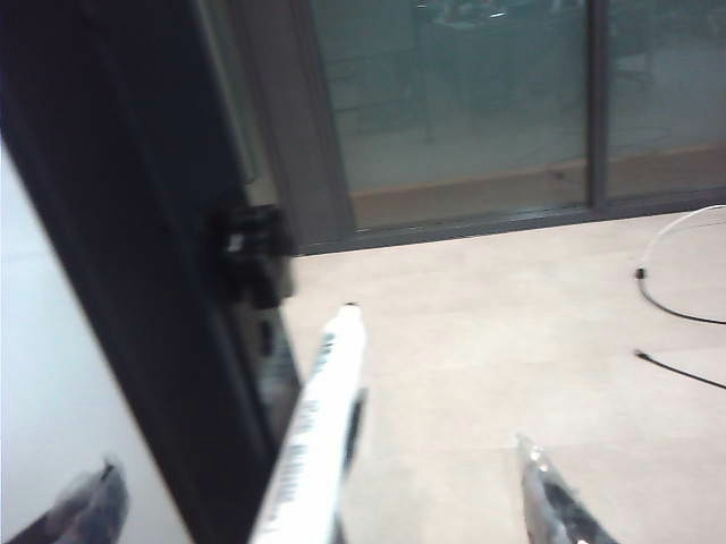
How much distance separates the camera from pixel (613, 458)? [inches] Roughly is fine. 44
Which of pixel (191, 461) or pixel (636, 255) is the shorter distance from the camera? pixel (191, 461)
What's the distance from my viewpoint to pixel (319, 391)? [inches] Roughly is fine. 5
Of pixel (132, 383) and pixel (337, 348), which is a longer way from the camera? pixel (337, 348)
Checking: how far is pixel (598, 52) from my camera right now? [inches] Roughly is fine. 74
